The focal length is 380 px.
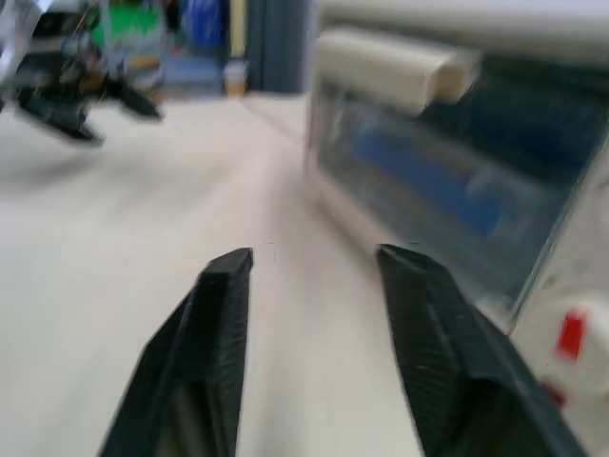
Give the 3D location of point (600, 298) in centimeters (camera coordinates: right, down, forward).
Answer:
(12.0, 2.8, 14.8)

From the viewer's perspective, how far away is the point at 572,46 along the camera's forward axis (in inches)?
5.62

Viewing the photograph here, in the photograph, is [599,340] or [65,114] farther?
[65,114]

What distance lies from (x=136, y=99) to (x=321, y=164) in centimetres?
20.5

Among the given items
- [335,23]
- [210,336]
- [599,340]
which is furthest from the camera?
[335,23]

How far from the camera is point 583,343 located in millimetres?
146

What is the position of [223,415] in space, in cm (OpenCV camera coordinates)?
(-1.3, 3.2, 6.3)

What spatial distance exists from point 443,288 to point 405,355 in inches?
0.63

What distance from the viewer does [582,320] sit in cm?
14.7

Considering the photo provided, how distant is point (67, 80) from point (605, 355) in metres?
0.428

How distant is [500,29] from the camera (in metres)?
0.167

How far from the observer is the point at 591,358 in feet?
0.475

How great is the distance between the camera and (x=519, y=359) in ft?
0.198

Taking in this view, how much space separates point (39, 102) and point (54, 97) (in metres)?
0.015

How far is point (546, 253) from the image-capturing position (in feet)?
0.547

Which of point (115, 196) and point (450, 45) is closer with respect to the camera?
point (450, 45)

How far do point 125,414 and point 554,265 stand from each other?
176 millimetres

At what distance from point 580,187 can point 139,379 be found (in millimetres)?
172

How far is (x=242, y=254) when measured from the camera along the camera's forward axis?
90mm

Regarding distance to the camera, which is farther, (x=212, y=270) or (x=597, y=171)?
(x=597, y=171)

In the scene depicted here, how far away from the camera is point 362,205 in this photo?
0.301 metres

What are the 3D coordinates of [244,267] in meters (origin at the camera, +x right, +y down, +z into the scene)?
(-0.012, 0.009, 0.085)

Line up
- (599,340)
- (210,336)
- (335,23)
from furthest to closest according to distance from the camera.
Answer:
(335,23) > (599,340) > (210,336)
